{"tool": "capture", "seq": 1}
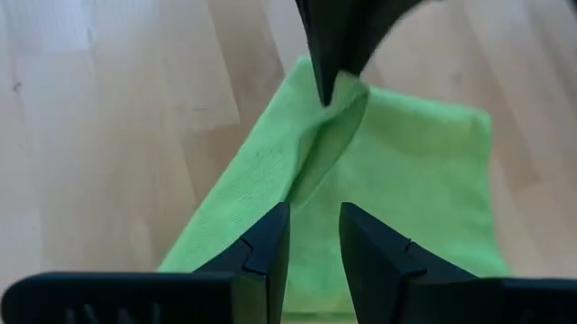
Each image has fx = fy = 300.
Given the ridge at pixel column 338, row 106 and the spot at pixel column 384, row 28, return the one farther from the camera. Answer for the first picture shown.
The ridge at pixel column 338, row 106
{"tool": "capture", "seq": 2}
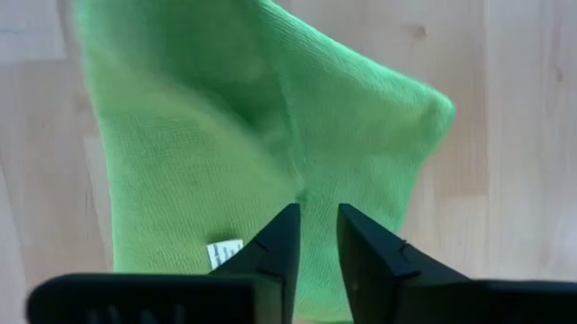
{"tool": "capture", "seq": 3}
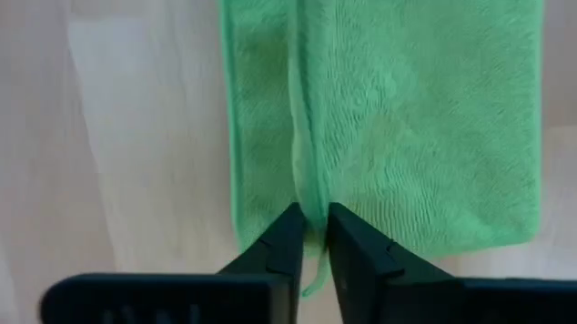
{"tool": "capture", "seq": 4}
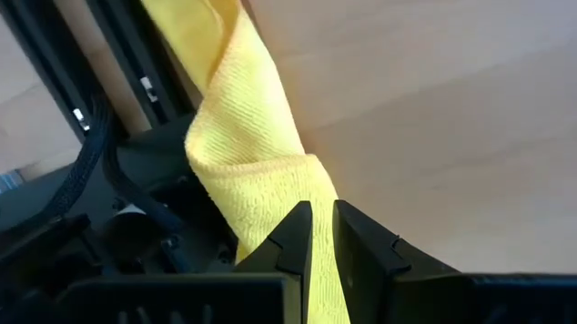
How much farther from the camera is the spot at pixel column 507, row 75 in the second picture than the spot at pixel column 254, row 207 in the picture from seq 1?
1.4 inches
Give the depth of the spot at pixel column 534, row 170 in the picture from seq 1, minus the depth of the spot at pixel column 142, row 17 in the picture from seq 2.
5.0 inches
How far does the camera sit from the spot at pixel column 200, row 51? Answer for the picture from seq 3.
5.5 inches
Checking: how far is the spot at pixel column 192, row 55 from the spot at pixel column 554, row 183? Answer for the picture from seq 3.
8.4 inches
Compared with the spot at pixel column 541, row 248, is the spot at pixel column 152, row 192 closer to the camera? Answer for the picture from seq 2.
Yep
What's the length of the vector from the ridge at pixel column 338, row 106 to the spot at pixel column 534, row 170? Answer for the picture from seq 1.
10.0 inches
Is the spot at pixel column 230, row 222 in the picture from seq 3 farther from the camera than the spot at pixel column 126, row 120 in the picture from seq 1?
Nope
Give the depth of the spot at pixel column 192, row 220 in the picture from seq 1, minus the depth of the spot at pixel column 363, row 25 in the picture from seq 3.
2.3 inches
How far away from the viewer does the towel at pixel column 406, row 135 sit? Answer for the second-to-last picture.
5.3 inches
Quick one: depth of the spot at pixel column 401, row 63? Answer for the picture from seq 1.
11.4 inches
